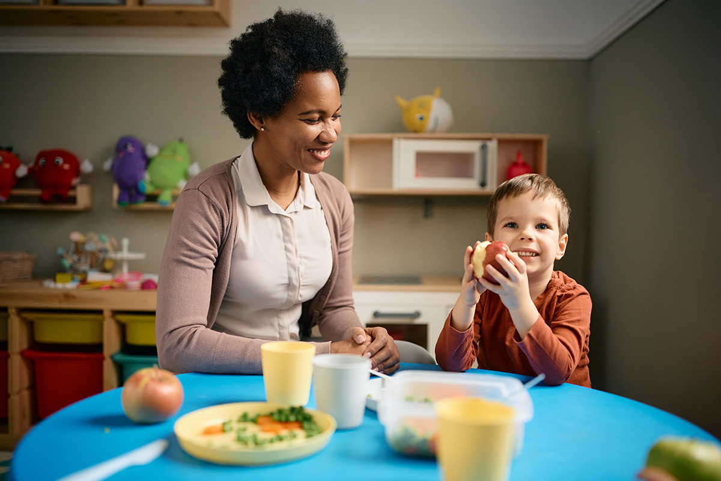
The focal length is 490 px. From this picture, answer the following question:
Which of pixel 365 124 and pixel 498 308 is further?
pixel 365 124

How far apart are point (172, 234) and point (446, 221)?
7.22 ft

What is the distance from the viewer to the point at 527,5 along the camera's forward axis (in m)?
3.03

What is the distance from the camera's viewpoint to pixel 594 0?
117 inches

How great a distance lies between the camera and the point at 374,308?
102 inches

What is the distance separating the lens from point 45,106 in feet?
10.4

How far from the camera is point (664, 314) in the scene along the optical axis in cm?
206

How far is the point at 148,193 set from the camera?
296 cm

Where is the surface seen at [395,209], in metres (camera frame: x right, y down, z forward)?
(0.22, -0.20, 3.12)

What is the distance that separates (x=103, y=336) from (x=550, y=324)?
2.32 meters

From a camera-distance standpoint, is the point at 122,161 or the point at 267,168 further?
the point at 122,161

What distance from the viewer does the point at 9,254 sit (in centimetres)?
279

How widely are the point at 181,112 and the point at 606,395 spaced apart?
295 cm

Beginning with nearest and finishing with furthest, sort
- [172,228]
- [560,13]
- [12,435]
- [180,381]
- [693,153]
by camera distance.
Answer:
[180,381] → [172,228] → [693,153] → [12,435] → [560,13]

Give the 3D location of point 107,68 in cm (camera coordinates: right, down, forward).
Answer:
(-161, -109, 314)

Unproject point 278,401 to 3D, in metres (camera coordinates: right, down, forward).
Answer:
(-0.13, 0.25, 0.78)

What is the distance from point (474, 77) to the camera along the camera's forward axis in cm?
308

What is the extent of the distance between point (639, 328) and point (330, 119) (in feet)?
5.99

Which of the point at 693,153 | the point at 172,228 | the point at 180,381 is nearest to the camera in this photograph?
the point at 180,381

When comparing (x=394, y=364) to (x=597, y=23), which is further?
(x=597, y=23)

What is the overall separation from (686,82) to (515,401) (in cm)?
191

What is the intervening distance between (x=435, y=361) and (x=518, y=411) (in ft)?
2.62

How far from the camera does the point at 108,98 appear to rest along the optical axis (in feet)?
10.3
